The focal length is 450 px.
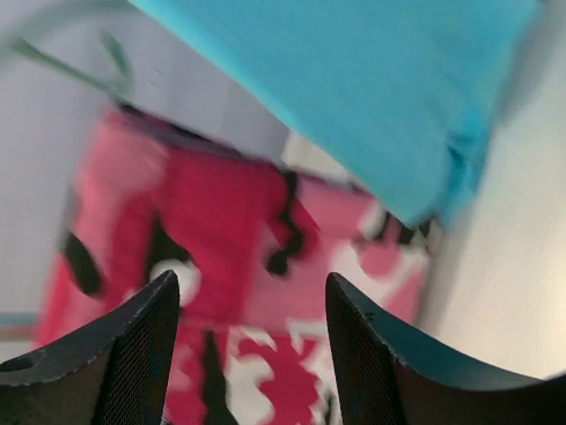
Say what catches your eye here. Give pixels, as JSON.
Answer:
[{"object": "trousers", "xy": [234, 239]}]

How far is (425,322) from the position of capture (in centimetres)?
36.5

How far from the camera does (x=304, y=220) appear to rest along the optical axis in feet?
0.927

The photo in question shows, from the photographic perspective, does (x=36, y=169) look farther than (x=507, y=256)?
Yes

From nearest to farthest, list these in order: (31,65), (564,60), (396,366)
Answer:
(396,366) < (564,60) < (31,65)

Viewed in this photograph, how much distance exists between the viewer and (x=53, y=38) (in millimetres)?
423

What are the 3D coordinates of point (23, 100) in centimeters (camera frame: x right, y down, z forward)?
(-25.4, -11.0, 43.1)

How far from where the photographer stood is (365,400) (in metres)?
0.093

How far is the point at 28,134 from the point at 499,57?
423mm

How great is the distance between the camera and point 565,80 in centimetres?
28.7

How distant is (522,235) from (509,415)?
292 millimetres

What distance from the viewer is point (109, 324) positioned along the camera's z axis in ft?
0.312

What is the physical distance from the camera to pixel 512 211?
31.1 cm

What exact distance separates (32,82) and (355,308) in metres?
0.440

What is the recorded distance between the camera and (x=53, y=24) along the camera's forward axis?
1.370 feet

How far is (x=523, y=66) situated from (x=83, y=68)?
38.7 centimetres

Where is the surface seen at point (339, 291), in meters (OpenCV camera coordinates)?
(0.015, 0.022, 0.124)

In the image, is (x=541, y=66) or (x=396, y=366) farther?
(x=541, y=66)
